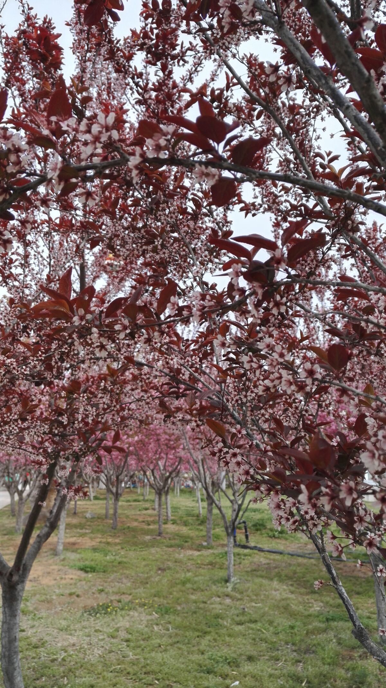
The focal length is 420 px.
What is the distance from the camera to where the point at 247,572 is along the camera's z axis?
7.82 metres

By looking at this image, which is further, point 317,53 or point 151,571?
point 151,571

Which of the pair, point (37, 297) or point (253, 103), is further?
point (37, 297)

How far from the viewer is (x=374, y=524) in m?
1.14

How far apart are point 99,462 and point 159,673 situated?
272 centimetres

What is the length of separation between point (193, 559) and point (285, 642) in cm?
408

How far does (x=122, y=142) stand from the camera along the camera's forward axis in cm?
200

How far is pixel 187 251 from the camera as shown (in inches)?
92.8

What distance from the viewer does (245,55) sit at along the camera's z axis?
220cm

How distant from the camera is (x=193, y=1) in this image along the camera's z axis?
1.56m

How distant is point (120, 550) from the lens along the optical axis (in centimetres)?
979

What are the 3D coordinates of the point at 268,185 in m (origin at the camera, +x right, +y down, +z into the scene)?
(0.52, -1.09, 2.86)

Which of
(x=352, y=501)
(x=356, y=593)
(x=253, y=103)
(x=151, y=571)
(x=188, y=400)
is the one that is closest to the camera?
(x=352, y=501)

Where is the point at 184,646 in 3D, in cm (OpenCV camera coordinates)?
(-10, 359, 495)

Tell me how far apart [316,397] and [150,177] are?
4.26 ft

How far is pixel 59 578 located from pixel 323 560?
292 inches

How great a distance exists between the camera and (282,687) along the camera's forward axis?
4.02 metres

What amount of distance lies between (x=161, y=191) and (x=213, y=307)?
86cm

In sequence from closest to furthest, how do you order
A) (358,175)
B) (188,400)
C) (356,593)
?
(358,175), (188,400), (356,593)

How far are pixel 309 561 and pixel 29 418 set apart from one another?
7.51 metres

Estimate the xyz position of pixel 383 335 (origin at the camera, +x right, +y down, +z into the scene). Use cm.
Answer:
(61, -3, 133)

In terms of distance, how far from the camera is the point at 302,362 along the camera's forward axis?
195 centimetres

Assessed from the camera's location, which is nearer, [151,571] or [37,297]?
[37,297]
